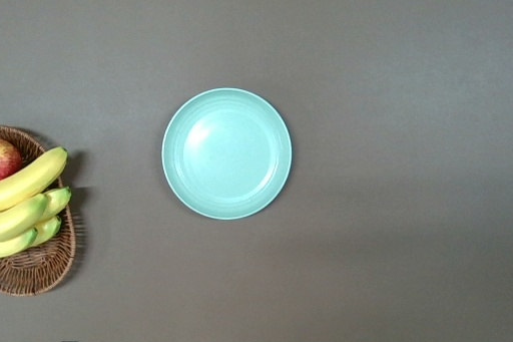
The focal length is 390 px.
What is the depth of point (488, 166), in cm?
60.7
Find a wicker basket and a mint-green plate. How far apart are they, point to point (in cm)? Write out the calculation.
Wicker basket: at (34, 271), depth: about 65.7 cm
Mint-green plate: at (226, 141), depth: about 60.8 cm
Offset in the image plane: about 38.7 cm
Depth offset = 65.7 - 60.8 = 4.9 cm
Total distance = sqrt(offset in the image plane^2 + depth offset^2) = sqrt(38.7^2 + 4.9^2) = 39.0 cm
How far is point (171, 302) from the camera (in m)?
0.670
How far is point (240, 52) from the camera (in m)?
0.587
